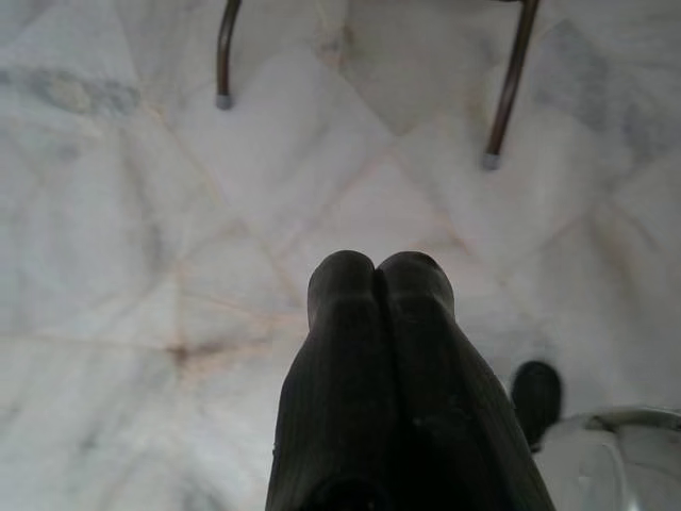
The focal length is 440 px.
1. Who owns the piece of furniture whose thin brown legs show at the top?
Can't tell from the photo
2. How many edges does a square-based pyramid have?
Eight edges
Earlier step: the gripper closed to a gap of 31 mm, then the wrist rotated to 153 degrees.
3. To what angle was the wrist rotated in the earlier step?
The wrist was rotated to 153 degrees.
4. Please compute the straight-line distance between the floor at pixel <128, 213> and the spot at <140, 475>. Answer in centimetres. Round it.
39 cm
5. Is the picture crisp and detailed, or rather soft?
It is rather soft, with little fine detail.
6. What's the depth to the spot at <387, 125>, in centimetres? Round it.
63 cm
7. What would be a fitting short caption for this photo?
Dark gripper above a marble-patterned floor
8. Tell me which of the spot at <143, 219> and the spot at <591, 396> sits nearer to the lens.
the spot at <591, 396>
